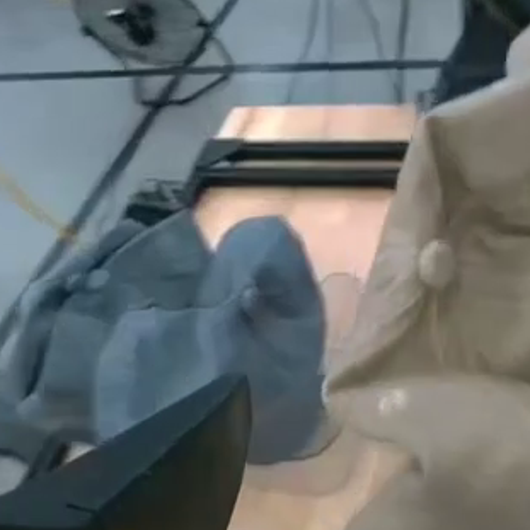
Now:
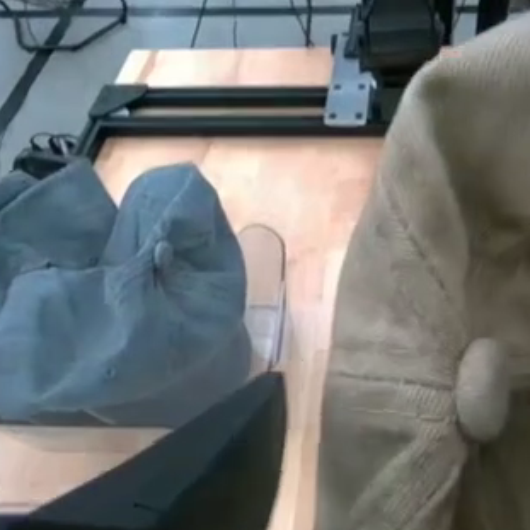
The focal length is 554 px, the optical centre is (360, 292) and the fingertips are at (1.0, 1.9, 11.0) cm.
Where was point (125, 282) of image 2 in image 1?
[216, 323]
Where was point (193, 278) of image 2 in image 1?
[276, 323]
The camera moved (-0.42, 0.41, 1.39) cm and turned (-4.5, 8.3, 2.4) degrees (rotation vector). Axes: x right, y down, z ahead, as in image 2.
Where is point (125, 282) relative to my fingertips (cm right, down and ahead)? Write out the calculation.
In image 1: (216, 323)
Lens distortion: small
With the camera's turn undone = (216, 323) rotated by (4.5, -8.3, -2.4) degrees = (127, 288)
Shift in y = 288 − 282 = 6 px, too small to triangulate
Estimated depth ≈ 30.7 cm
Right of the camera = (x − centre x) × depth / focal length = (125 − 360) × 30.7 / 554 = -13.0 cm
Down from the camera = (y − centre y) × depth / focal length = (282 − 292) × 30.7 / 554 = -0.6 cm
Offset = (right, down, depth) − fingertips = (-13.0, -0.6, 30.7) − (1.0, 1.9, 11.0) = (-14.0, -2.5, 19.7) cm
Between the fingers? no
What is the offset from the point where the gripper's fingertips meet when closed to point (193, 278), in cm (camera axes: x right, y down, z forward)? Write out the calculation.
In image 1: (276, 323)
Lens distortion: small
With the camera's turn undone = (276, 323) rotated by (4.5, -8.3, -2.4) degrees = (192, 285)
Shift in y = 285 − 278 = 7 px, too small to triangulate
Estimated depth ≈ 33.7 cm
Right of the camera = (x − centre x) × depth / focal length = (193 − 360) × 33.7 / 554 = -10.2 cm
Down from the camera = (y − centre y) × depth / focal length = (278 − 292) × 33.7 / 554 = -0.9 cm
Offset = (right, down, depth) − fingertips = (-10.2, -0.9, 33.7) − (1.0, 1.9, 11.0) = (-11.2, -2.8, 22.7) cm
Between the fingers? no
